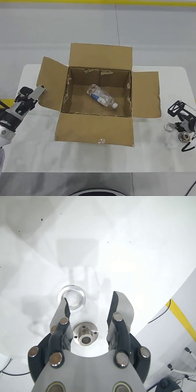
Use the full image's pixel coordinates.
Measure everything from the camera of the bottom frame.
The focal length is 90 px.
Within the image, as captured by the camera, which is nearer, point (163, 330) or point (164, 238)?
point (164, 238)

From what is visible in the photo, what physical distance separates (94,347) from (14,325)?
171 millimetres

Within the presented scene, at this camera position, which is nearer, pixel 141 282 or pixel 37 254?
pixel 37 254

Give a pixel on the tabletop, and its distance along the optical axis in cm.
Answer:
[23, 242], 12.6 cm

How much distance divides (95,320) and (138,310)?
0.097 meters

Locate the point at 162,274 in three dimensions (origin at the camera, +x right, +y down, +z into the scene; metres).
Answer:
(0.132, -0.038, 0.187)

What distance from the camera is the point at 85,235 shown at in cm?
14.1

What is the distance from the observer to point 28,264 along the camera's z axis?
136 mm

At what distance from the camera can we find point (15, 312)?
15.0 cm

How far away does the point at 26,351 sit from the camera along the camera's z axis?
0.175 meters

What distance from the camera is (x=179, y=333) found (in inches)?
47.04

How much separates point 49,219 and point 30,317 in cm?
16.8

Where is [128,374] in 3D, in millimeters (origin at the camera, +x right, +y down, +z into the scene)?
(18, 48, 52)

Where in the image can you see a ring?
(71, 298)

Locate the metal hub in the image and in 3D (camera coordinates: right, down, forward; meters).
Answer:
[84,334], at (-0.026, 0.077, 0.169)

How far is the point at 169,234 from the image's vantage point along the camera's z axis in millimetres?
166

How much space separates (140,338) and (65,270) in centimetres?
112.2

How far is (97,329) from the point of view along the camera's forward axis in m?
0.186

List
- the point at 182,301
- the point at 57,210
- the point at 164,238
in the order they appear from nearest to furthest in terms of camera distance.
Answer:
1. the point at 57,210
2. the point at 164,238
3. the point at 182,301

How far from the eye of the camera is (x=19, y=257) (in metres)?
0.130
